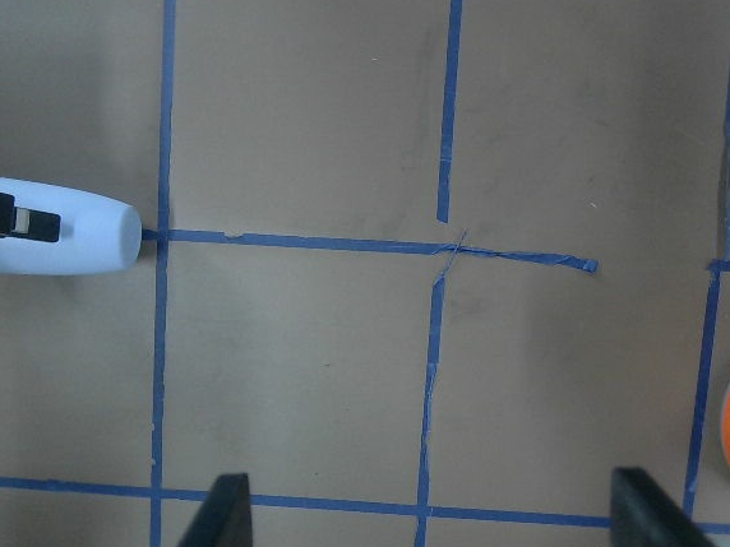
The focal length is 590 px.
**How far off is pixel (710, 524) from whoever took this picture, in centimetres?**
52.2 cm

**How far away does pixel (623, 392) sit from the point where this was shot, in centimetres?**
51.5 cm

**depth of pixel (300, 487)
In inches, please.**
21.3 in

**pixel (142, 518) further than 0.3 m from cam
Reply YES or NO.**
YES

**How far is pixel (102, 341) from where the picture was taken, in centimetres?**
53.9 cm

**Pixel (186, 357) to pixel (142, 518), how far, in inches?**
6.3 in

